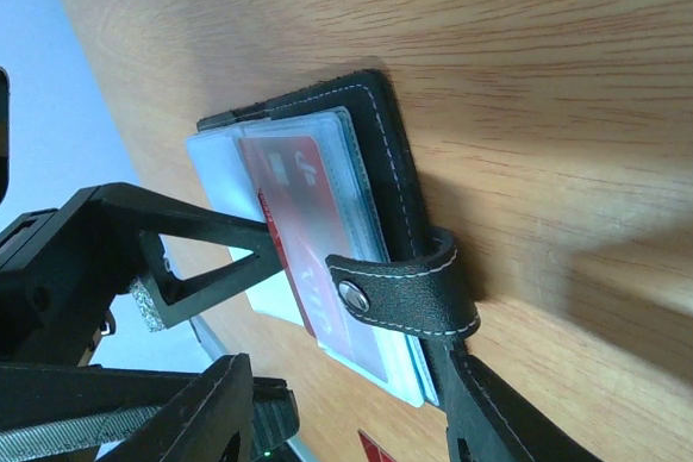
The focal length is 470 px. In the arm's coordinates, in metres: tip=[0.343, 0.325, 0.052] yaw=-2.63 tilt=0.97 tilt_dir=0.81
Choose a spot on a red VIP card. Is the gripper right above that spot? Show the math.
Red VIP card: pixel (286, 168)
Spot straight below the gripper: (430, 326)
Offset right in the image ≈ -0.068 m
Offset up in the image ≈ 0.005 m
Image right, in the arm's axes = (cos(yaw), sin(yaw)) = (cos(-2.63), sin(-2.63)) = (-0.872, -0.490)
Image up, in the arm's axes = (-sin(yaw), cos(yaw)) = (0.490, -0.872)
Move = offset right * image right + offset up * image up = -0.068 * (-0.872, -0.490) + 0.005 * (0.490, -0.872) = (0.062, 0.029) m
Goal = tip + move = (0.343, 0.325) + (0.062, 0.029) = (0.405, 0.354) m
Distance to move = sqrt(0.062^2 + 0.029^2) = 0.068 m
Lined up (within 0.02 m)? 0.068 >= 0.02, so no
